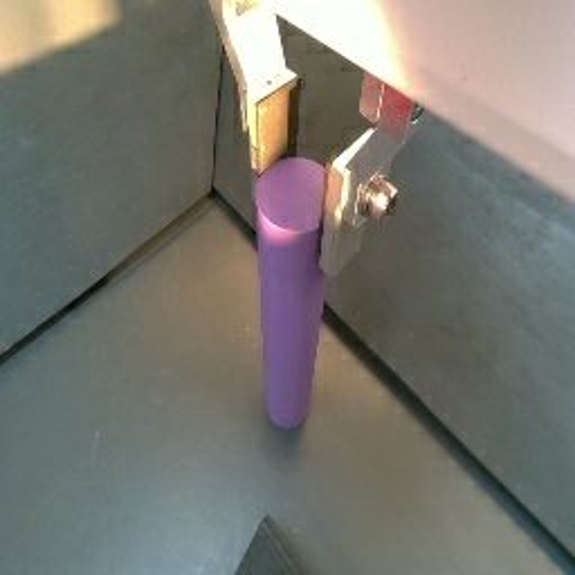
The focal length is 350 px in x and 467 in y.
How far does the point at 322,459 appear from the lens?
0.241 meters

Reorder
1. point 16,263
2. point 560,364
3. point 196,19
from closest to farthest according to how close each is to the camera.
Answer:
point 560,364 → point 16,263 → point 196,19

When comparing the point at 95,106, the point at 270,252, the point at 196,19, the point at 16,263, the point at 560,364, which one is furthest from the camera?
the point at 196,19

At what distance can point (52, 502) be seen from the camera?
8.88 inches

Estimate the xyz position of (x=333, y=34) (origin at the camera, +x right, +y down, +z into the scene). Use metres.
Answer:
(0.012, -0.045, 0.082)

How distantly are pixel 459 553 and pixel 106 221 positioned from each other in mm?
319

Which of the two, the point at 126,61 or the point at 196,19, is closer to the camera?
the point at 126,61

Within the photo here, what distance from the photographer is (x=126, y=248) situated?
0.308 metres

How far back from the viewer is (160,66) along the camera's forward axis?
0.313 m

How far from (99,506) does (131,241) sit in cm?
16.2

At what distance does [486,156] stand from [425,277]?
7.1 cm

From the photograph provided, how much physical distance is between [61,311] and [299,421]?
0.687ft

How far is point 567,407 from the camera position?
208mm

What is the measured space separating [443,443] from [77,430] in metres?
0.259

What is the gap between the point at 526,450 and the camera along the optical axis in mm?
217

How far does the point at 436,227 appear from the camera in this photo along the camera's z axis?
9.66 inches

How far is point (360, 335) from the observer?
27.0cm

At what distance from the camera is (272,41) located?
0.415ft

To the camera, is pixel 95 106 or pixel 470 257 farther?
pixel 95 106

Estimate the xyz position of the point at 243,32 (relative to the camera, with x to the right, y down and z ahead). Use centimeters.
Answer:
(-1.3, -6.5, 11.8)

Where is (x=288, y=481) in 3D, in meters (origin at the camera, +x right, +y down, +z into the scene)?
(0.005, 0.096, 0.234)

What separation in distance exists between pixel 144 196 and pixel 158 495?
18.9 cm

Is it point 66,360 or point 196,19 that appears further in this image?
point 196,19
